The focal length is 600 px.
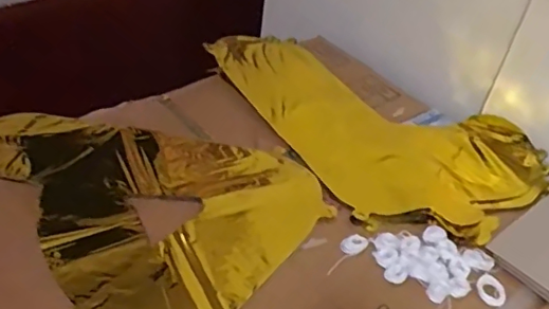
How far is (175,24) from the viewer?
1133mm

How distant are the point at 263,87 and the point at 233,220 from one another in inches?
9.64

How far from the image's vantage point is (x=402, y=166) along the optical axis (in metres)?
0.689

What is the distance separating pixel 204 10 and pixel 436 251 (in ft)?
2.372

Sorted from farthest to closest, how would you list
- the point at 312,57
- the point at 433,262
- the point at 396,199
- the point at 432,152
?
the point at 312,57
the point at 432,152
the point at 396,199
the point at 433,262

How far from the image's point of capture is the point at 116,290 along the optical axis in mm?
525

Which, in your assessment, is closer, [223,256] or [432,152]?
[223,256]

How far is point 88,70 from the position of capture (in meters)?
1.047

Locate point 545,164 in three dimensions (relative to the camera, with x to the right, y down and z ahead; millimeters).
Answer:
(301, 12, 693)

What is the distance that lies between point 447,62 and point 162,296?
50.4 cm

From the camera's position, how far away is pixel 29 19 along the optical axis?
90.9 cm

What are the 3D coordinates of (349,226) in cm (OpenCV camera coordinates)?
(7.7, 7.5, 62.2)

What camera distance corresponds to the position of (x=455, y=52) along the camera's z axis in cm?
79.8

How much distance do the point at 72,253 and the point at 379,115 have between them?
40.5 centimetres

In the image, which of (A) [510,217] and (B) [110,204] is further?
(A) [510,217]

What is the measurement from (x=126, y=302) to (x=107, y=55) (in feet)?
2.249

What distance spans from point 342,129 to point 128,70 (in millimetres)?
545

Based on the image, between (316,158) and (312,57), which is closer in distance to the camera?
(316,158)

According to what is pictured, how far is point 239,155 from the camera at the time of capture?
67.7 cm

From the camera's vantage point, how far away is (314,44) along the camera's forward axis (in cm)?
89.7

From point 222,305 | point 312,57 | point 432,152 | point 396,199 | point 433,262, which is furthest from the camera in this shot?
point 312,57

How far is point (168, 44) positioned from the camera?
1.143m

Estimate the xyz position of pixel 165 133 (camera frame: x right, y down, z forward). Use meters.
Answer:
(-0.126, -0.024, 0.689)
